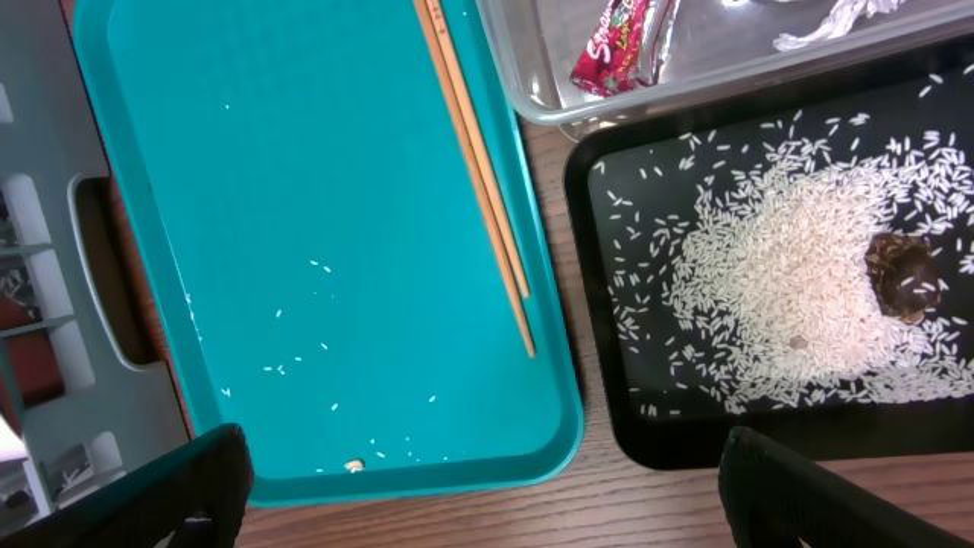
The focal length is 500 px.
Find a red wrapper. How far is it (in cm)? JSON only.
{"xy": [606, 75], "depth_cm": 26.3}
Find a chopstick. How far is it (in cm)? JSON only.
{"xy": [437, 37], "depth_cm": 29.8}
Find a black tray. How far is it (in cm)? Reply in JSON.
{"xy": [833, 431], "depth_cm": 26.8}
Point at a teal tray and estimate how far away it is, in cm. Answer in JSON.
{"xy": [268, 104], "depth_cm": 33.9}
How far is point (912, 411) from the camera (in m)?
0.26
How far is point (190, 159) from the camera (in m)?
0.36
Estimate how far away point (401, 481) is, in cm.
35.2
